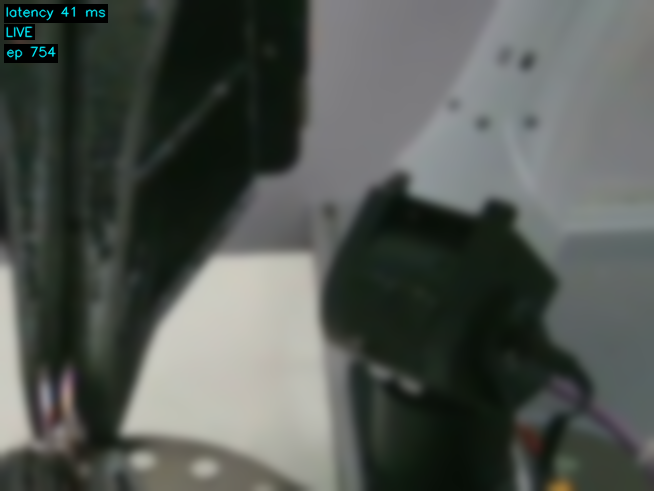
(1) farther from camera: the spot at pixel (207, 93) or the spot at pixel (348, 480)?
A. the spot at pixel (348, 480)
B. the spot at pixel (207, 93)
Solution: A
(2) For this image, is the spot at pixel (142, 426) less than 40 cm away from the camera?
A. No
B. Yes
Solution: A
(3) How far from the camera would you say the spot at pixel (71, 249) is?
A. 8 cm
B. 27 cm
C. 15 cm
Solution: C
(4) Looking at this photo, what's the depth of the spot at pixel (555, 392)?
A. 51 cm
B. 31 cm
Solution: A
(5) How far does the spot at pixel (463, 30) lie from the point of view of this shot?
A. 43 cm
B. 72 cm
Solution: B
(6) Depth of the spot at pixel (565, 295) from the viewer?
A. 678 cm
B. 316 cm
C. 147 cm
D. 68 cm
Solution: D
